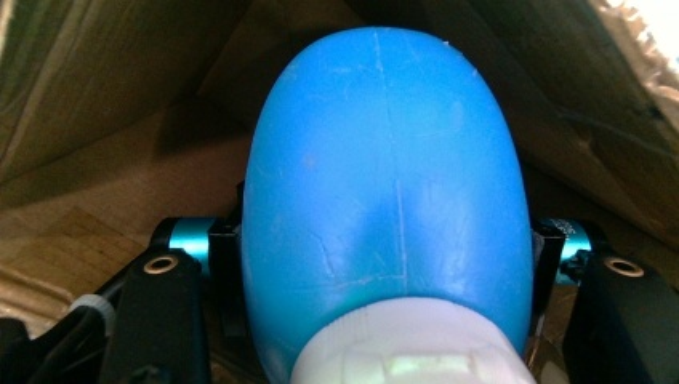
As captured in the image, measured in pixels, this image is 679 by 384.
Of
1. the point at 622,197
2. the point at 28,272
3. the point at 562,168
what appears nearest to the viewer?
the point at 28,272

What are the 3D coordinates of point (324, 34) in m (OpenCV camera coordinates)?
(-0.008, -0.086, 0.188)

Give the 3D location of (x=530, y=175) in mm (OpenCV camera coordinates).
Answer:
(85, -8, 155)

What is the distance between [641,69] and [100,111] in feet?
0.373

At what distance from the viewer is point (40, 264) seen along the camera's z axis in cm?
6.5

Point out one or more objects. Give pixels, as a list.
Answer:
- white cap [409, 352]
- blue bottle [385, 184]

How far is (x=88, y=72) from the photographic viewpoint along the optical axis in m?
0.074

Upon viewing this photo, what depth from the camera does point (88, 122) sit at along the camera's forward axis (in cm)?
8.8

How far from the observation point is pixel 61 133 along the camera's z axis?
79 mm

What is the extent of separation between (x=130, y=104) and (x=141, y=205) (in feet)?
0.149

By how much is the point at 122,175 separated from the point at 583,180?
14.3 centimetres

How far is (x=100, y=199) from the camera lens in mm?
87

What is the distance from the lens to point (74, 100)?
7.5cm

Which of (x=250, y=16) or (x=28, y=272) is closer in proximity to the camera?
(x=28, y=272)

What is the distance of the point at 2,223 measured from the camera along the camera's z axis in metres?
0.065

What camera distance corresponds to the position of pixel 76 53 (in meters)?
0.065

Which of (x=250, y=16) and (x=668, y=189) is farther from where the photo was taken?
(x=250, y=16)
